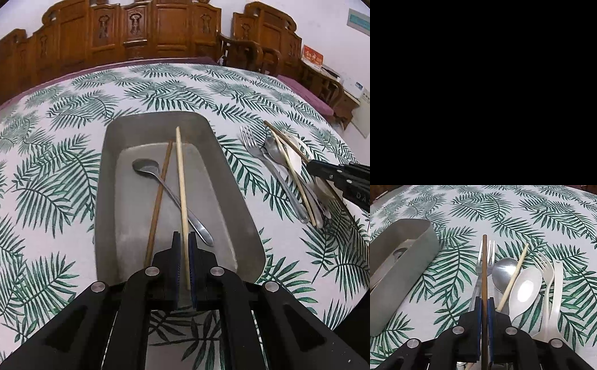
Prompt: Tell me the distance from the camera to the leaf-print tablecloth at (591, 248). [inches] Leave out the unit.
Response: 8.5

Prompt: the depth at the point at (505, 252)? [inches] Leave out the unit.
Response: 9.1

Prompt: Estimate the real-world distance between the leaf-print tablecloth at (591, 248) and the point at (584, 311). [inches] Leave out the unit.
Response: 5.4

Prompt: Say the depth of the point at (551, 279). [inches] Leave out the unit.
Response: 6.7

